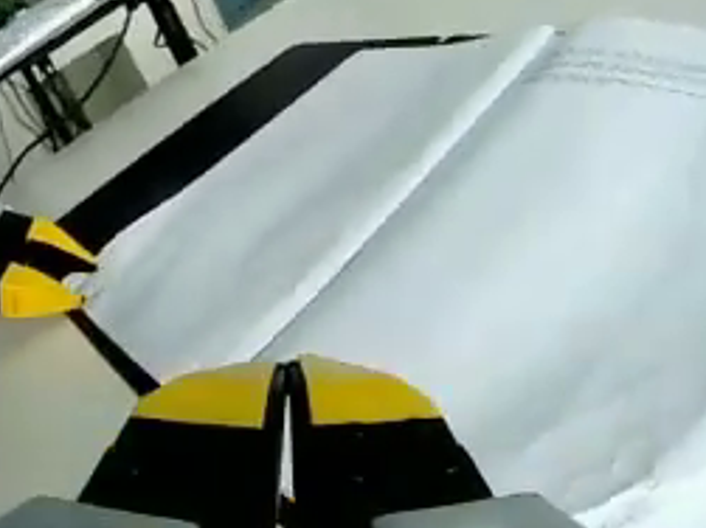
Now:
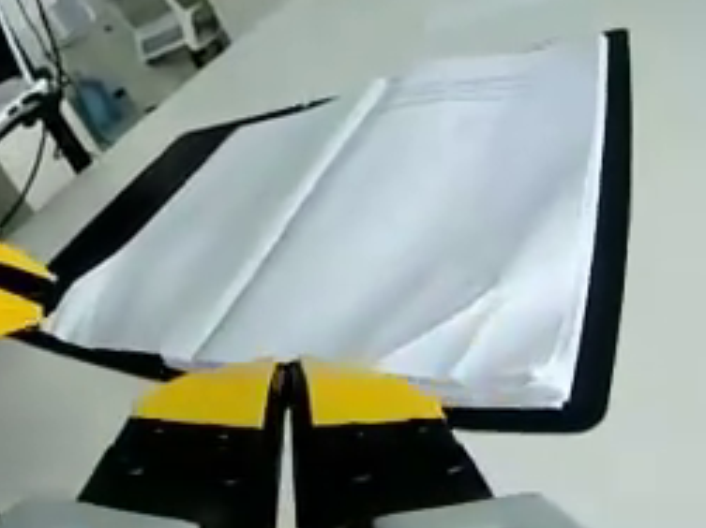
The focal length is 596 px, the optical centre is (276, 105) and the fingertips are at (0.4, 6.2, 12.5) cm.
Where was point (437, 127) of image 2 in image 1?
[623, 117]
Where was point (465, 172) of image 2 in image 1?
[662, 189]
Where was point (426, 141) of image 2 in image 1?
[607, 132]
